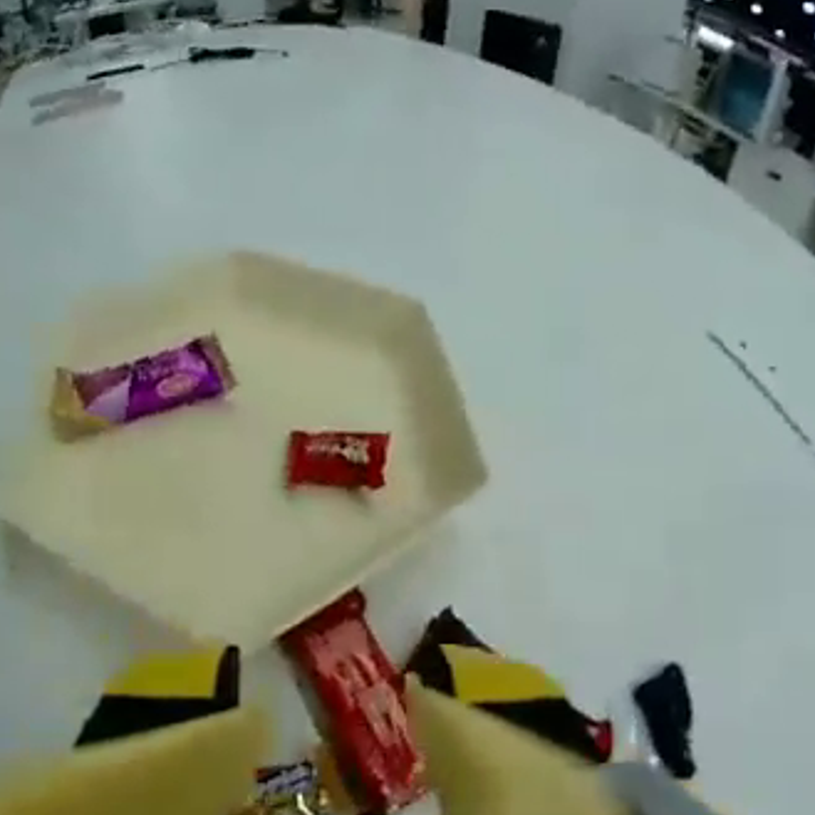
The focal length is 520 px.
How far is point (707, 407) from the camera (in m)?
0.29
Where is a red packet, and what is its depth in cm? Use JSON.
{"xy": [355, 679], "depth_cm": 16.1}
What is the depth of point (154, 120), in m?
0.56
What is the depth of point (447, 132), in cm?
58.0
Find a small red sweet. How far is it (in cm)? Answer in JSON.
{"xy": [323, 457], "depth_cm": 21.7}
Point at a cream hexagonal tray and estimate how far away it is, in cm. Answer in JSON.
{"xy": [174, 511], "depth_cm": 20.9}
